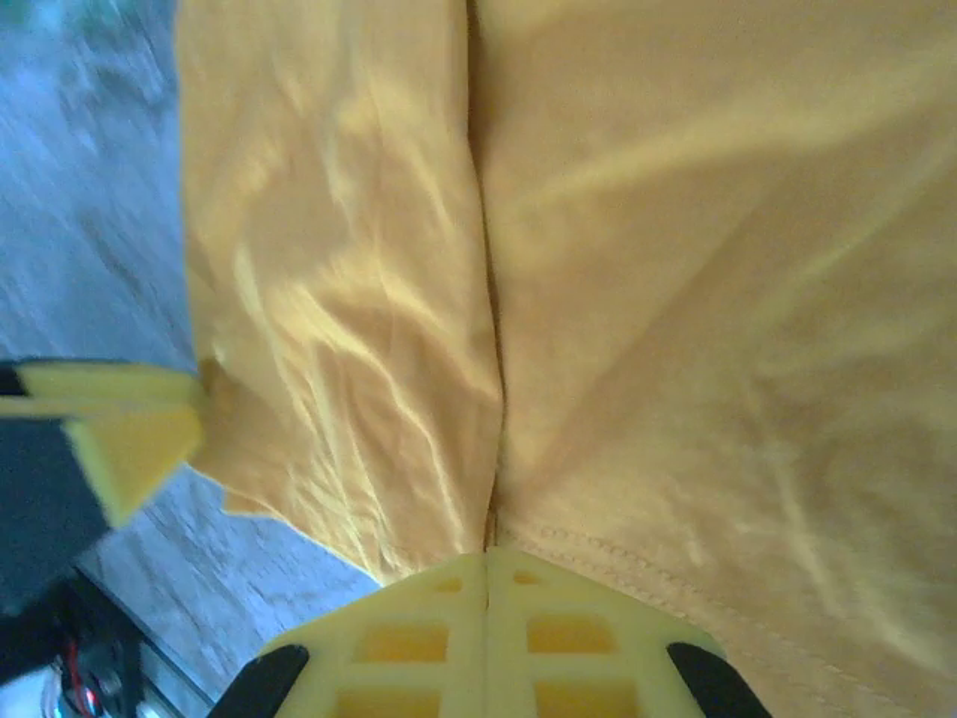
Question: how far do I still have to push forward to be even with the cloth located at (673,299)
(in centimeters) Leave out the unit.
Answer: 4.1

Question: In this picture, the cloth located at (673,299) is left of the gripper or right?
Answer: right

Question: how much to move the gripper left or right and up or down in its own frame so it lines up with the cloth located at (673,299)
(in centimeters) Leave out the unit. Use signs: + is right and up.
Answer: [3.8, 3.3]

